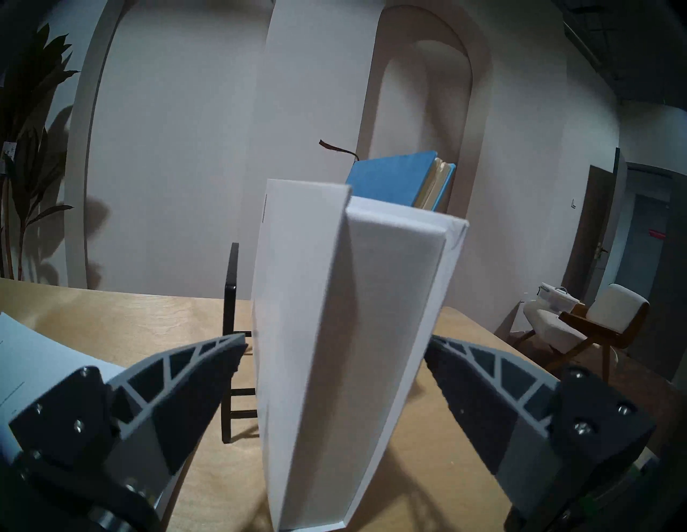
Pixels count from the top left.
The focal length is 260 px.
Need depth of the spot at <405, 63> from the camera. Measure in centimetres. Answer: approximately 136.9 centimetres
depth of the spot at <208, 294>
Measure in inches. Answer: approximately 55.0 inches
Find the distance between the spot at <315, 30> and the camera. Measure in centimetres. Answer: approximately 102.0 centimetres
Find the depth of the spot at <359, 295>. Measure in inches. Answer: approximately 3.0 inches
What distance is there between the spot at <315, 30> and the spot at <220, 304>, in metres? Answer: approximately 1.269 metres
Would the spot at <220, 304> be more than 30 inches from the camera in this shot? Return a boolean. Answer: false
